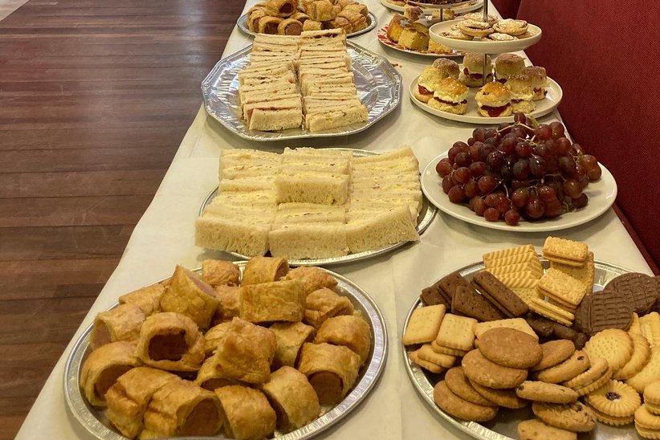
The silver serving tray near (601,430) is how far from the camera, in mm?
Roughly 1283 mm
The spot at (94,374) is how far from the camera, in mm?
Roughly 1309 mm
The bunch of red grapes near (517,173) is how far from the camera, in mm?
Roughly 1647 mm
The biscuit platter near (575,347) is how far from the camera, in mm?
Roughly 1361 mm
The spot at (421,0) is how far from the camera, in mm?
Roughly 2446 mm
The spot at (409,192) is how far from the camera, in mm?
Roughly 1691 mm
